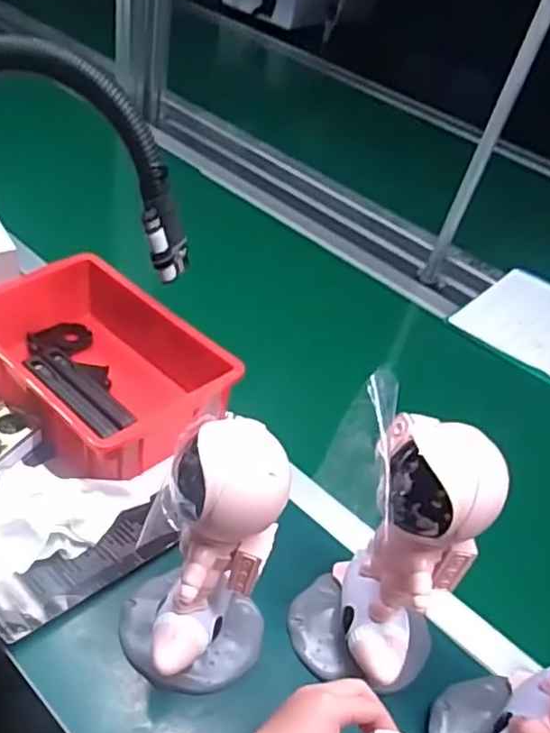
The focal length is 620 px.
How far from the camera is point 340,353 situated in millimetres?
1303

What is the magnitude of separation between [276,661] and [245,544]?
0.147 m

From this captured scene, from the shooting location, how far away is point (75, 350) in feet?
2.602

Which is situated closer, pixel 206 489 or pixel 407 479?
pixel 206 489

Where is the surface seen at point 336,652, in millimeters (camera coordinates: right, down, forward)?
(60, 257, 535)

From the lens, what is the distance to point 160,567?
1.878ft

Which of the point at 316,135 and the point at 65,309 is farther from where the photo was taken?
the point at 316,135

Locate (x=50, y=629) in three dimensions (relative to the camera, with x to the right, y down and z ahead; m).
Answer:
(-0.202, 0.231, 0.498)

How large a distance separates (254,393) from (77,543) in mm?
847

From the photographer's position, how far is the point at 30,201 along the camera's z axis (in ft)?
4.481

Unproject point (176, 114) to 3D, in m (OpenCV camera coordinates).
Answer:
(-0.214, -0.455, 1.425)

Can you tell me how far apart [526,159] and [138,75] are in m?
0.727

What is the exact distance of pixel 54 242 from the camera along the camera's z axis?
1400 millimetres

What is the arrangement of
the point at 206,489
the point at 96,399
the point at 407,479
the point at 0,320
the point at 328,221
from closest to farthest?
the point at 206,489, the point at 407,479, the point at 96,399, the point at 0,320, the point at 328,221

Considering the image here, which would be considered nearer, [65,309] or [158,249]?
[158,249]

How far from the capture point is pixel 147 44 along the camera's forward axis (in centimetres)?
131.0

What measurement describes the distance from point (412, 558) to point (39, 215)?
117.1 cm

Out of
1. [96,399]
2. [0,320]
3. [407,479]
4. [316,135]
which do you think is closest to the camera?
[407,479]

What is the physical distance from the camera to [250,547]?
452mm

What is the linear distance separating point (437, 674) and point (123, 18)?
119.0cm

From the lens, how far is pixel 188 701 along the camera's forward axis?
47.9cm

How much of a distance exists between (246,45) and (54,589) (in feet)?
5.157

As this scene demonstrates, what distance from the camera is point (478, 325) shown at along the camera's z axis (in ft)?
3.339
